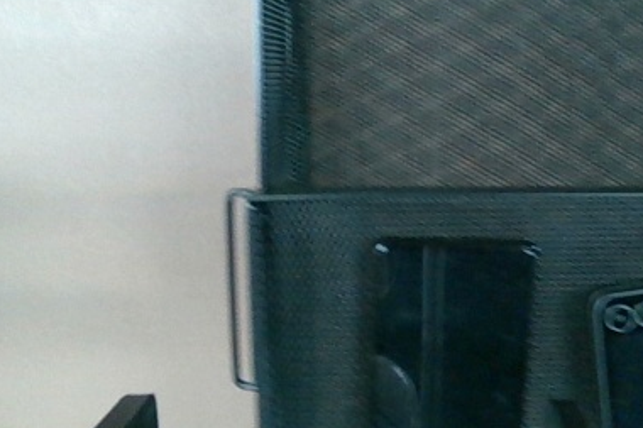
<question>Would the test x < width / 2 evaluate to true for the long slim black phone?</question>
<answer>no</answer>
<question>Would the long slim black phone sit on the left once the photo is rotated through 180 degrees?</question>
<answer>yes</answer>
